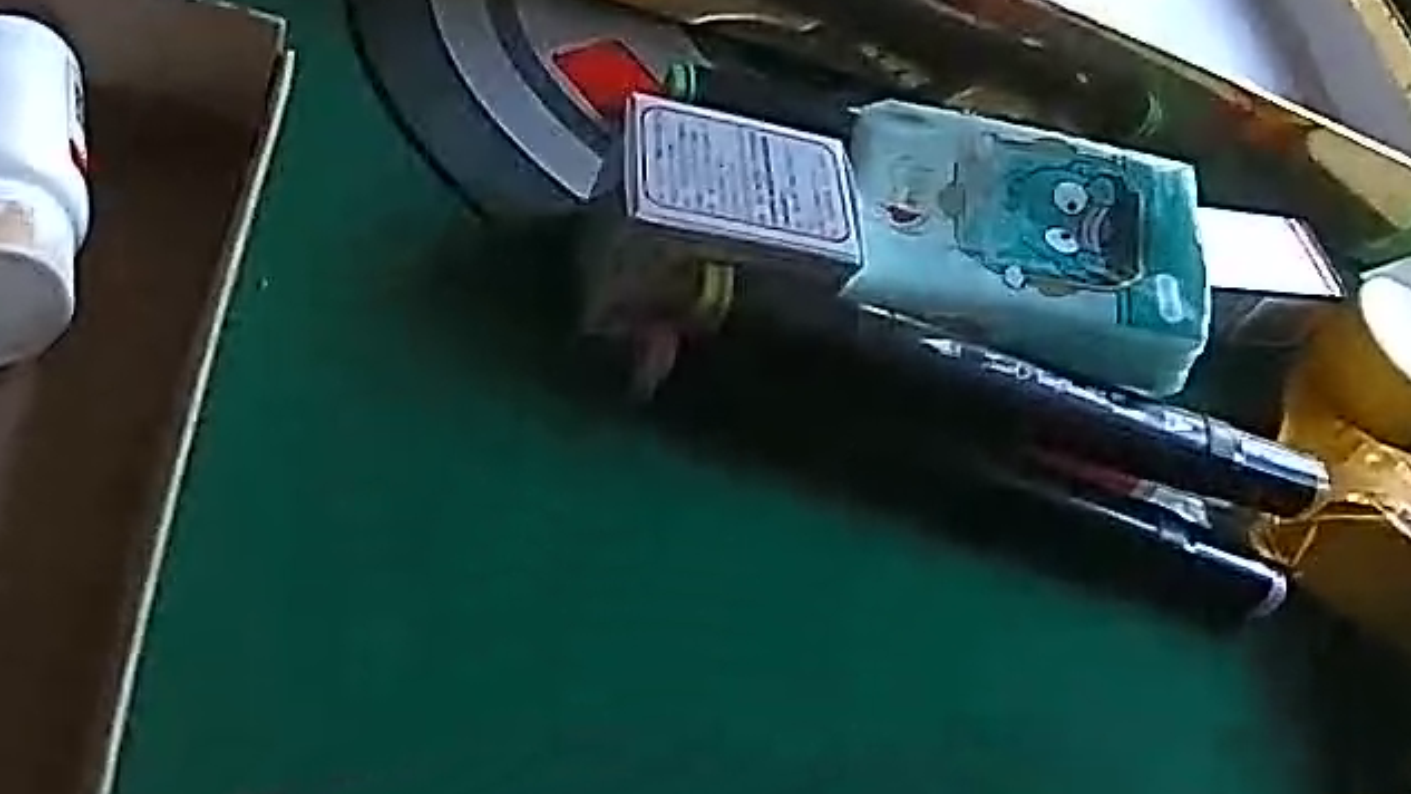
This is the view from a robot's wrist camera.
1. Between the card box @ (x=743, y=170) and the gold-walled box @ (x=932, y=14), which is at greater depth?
gold-walled box
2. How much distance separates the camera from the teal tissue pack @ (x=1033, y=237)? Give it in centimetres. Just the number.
27.5
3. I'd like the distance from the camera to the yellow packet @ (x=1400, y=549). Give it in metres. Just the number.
0.292
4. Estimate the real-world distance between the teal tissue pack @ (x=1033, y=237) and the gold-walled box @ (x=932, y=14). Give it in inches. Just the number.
3.5
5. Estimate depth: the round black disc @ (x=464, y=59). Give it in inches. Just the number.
11.5
